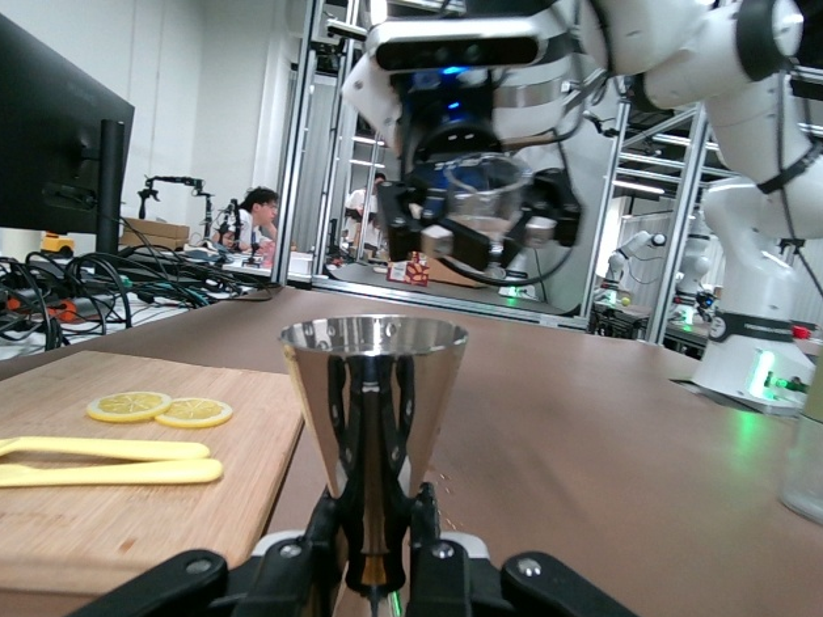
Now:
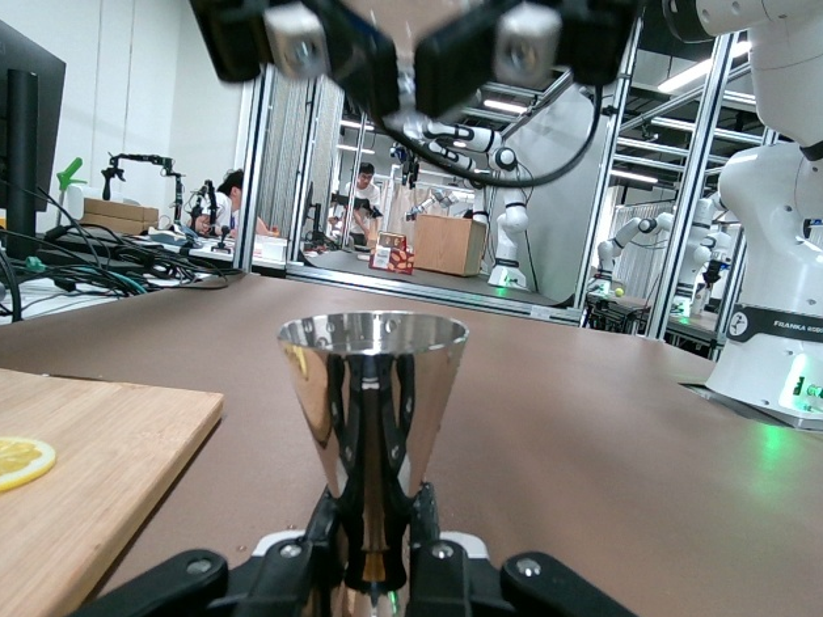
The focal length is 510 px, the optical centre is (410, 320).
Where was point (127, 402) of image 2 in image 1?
[252, 382]
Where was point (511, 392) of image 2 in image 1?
[525, 383]
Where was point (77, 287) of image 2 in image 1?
[156, 300]
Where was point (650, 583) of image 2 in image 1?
[623, 495]
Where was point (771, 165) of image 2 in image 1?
[739, 194]
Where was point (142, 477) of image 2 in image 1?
[287, 423]
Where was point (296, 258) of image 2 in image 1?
[321, 272]
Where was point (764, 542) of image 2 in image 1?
[710, 480]
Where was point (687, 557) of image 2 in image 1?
[651, 484]
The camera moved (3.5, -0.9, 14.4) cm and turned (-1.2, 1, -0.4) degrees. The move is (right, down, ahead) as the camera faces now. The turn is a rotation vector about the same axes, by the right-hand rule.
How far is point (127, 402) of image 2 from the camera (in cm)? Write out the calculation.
In image 1: (252, 382)
Lens distortion: small
Without the rotation = (252, 382) rotated by (1.2, -1, 0.4) degrees = (242, 370)
Shift in x = 242 - 127 = 115 px
Pixels from centre = 242 - 410 = -168 px
Depth = (focal length * move right - pixels from centre * move ahead) / shift = (510 * 3.5 - (-168) * 14.4) / 115 = (1785 - (-2419.2)) / 115 = 4204.2 / 115 = 36.6 cm
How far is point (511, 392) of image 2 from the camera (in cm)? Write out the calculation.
In image 1: (525, 383)
Lens distortion: small
Without the rotation = (525, 383) rotated by (1.2, -1, 0.4) degrees = (515, 373)
Shift in y = 373 - 392 = -19 px
Pixels from centre = 373 - 320 = 53 px
Depth = (focal length * move down - pixels from centre * move ahead) / shift = (510 * (-0.9) - 53 * 14.4) / (-19) = (-459 - 763.2) / (-19) = -1222.2 / (-19) = 64.3 cm
